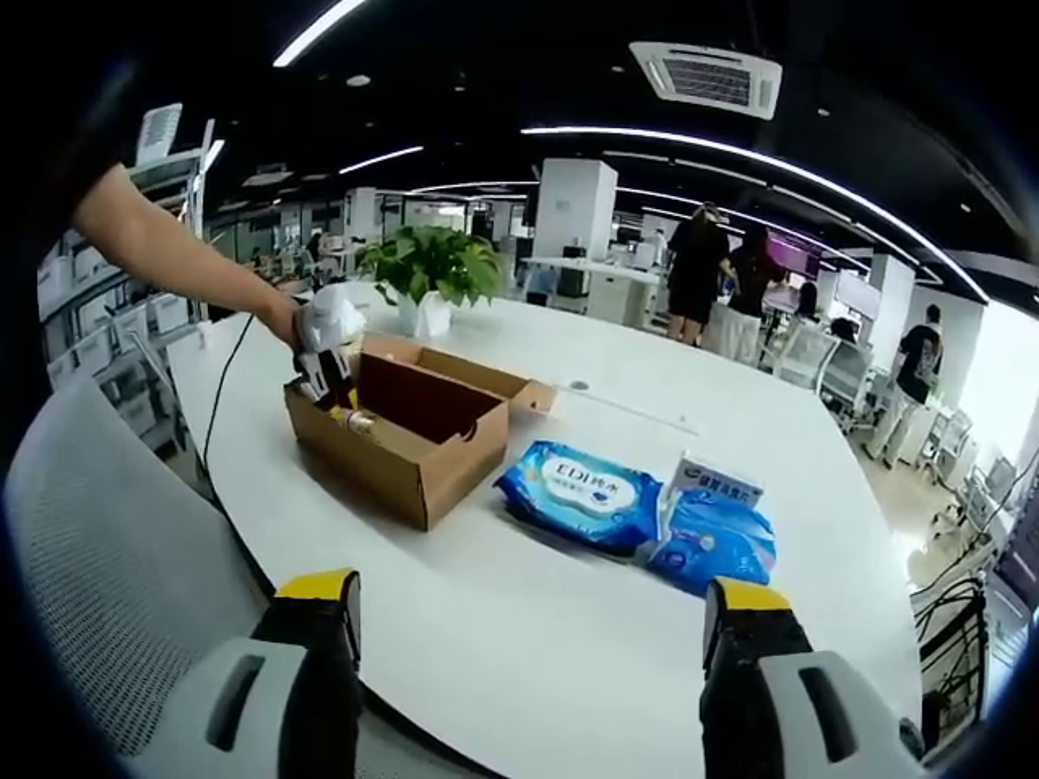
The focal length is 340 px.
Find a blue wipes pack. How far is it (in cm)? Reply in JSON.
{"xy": [564, 490], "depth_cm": 36.0}
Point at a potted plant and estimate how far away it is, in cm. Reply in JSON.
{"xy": [439, 268], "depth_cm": 74.5}
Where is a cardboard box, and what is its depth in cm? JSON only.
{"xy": [452, 447], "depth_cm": 32.6}
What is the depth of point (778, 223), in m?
4.393
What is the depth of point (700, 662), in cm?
21.9
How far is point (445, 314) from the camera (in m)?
0.873
